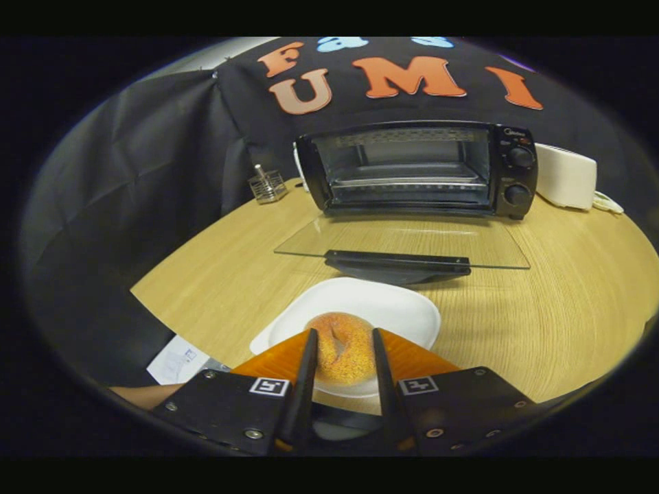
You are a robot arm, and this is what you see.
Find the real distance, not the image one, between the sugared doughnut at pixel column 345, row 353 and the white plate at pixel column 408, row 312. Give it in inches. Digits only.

3.7

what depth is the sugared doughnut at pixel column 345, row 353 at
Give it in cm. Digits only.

11.6

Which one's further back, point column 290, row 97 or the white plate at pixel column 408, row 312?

point column 290, row 97

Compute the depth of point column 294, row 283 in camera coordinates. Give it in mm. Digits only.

280

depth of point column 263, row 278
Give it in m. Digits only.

0.308

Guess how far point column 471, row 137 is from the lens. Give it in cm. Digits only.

22.9

